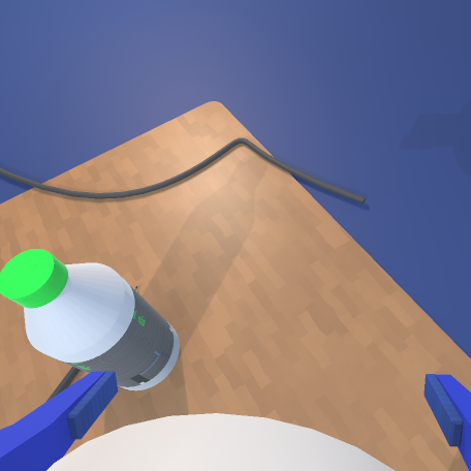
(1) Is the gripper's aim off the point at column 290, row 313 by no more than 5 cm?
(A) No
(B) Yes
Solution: (A) No
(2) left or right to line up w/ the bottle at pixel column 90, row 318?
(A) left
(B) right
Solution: (A) left
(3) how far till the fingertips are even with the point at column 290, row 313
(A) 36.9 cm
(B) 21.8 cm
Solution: (B) 21.8 cm
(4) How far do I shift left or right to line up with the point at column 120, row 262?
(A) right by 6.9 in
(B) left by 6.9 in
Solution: (B) left by 6.9 in
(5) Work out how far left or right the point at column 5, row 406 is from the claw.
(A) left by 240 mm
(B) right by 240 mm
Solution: (A) left by 240 mm
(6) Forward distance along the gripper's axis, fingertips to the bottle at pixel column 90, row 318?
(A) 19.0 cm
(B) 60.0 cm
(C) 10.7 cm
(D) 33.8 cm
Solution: (C) 10.7 cm
